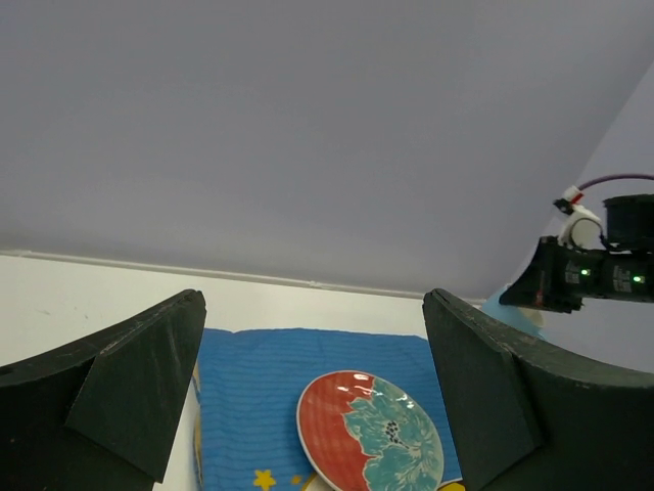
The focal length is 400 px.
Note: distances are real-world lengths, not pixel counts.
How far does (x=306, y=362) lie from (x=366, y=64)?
49.7 centimetres

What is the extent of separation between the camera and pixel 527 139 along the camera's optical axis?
833mm

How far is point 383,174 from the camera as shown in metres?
0.787

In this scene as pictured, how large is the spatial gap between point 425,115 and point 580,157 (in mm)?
427

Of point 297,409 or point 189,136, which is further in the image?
point 189,136

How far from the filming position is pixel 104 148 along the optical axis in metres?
0.625

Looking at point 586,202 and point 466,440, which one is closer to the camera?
point 466,440

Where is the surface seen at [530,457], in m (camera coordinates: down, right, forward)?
(0.039, 0.038, 0.074)

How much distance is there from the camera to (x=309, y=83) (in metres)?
0.653

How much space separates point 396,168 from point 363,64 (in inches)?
8.21

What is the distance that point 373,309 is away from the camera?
86.7cm

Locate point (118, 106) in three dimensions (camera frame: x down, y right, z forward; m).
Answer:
(-0.218, -0.319, 0.597)

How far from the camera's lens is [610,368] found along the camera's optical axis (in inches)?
2.96

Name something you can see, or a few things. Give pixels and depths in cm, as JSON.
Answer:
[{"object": "plate", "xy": [370, 430], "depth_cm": 57.3}]

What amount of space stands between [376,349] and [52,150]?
0.623m

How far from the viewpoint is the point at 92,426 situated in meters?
0.080

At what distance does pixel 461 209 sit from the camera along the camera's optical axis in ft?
2.919
